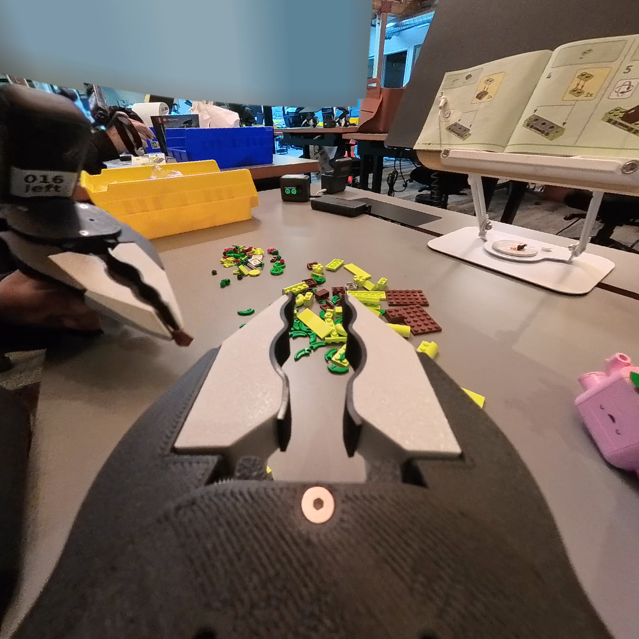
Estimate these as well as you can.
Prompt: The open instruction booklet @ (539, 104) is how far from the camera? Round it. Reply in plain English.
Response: Roughly 30 cm.

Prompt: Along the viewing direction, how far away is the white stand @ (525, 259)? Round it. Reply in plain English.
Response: I'd estimate 40 cm.

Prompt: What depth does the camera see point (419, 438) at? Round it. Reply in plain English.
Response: Roughly 7 cm.

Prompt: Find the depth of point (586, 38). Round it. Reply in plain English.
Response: 28 cm from the camera.

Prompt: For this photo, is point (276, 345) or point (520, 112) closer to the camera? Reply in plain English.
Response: The nearer one is point (276, 345).

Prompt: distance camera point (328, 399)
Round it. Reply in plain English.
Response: 22 cm, roughly.

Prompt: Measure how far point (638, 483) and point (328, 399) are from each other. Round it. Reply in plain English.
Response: ~20 cm

